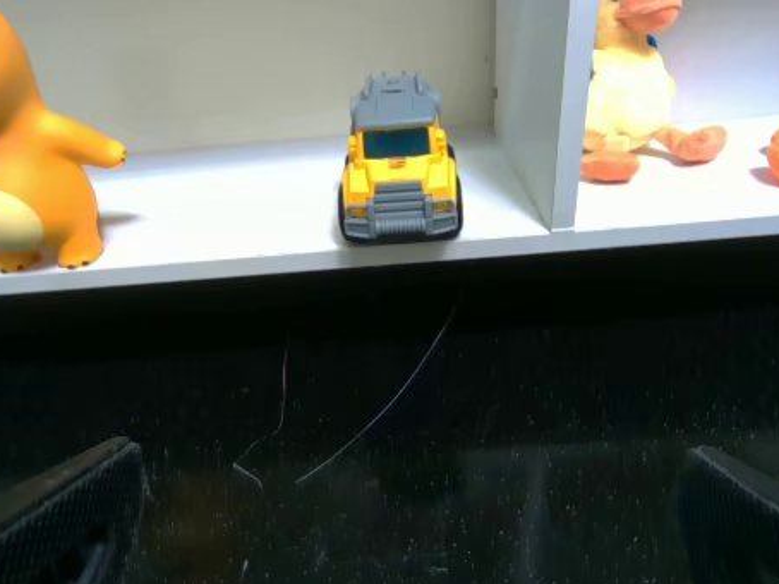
* **the yellow plastic toy truck at column 400, row 205 physical width:** 5.7 cm.
* **more distant: the yellow plastic toy truck at column 400, row 205 or the yellow plush duck at column 634, row 88:** The yellow plush duck.
